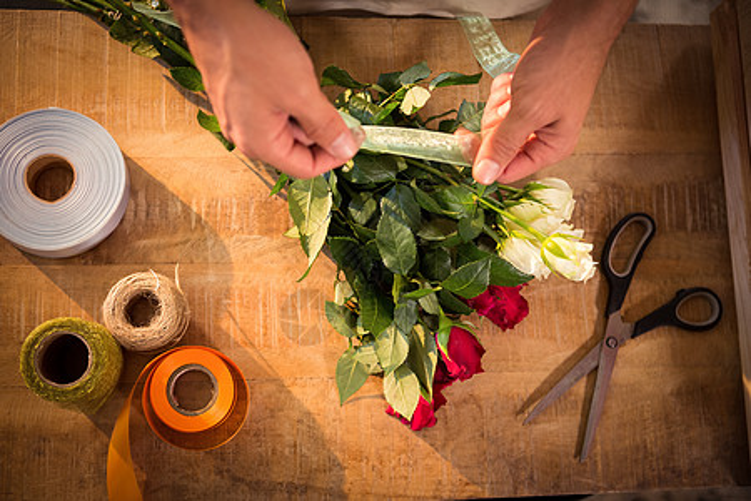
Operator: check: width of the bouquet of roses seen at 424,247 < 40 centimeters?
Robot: yes
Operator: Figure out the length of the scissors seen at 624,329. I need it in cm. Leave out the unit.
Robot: 21.5
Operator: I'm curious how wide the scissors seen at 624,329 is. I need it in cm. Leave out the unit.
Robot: 8.9
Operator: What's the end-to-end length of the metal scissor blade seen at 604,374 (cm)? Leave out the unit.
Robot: 13.4
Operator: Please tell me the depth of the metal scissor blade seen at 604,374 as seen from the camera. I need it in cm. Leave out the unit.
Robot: 64.1
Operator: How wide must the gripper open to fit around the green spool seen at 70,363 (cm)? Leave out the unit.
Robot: 7.8
